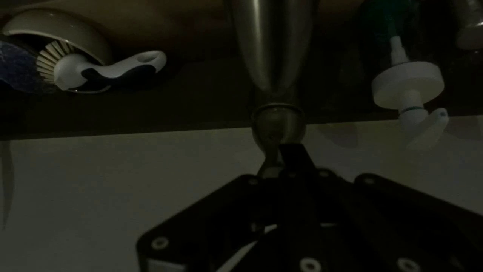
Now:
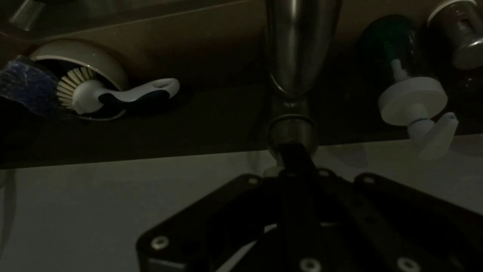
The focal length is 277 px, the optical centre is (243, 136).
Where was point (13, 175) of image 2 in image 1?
[8, 146]
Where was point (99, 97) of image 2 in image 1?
[82, 72]
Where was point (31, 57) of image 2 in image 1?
[4, 31]
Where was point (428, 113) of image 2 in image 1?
[422, 100]
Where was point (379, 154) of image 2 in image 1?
[370, 134]
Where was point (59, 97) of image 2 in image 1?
[40, 72]
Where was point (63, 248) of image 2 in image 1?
[62, 220]
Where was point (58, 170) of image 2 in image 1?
[51, 143]
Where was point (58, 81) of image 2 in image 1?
[36, 56]
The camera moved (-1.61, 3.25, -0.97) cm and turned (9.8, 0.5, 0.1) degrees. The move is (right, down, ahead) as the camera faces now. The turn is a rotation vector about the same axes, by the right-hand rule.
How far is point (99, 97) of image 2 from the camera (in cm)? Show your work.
Match in image 1: (82, 72)
Lens distortion: small
With the camera's turn undone = (82, 72) rotated by (-9.8, -0.5, -0.1) degrees = (83, 121)
Parallax in y = 121 − 97 = 24 px
Pixels from centre = 121 − 136 = -15 px
Depth = (focal length × move down − pixels from centre × move ahead) / parallax = (277 × 3.25 − (-15) × (-0.97)) / 24 = (900.25 − 14.55) / 24 = 885.7 / 24 = 36.9 cm
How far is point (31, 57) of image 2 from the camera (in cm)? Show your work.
Match in image 1: (4, 31)
Lens distortion: small
With the camera's turn undone = (4, 31) rotated by (-9.8, -0.5, -0.1) degrees = (11, 82)
Parallax in y = 82 − 57 = 25 px
Pixels from centre = 82 − 136 = -54 px
Depth = (focal length × move down − pixels from centre × move ahead) / parallax = (277 × 3.25 − (-54) × (-0.97)) / 25 = (900.25 − 52.38) / 25 = 847.87 / 25 = 33.9 cm
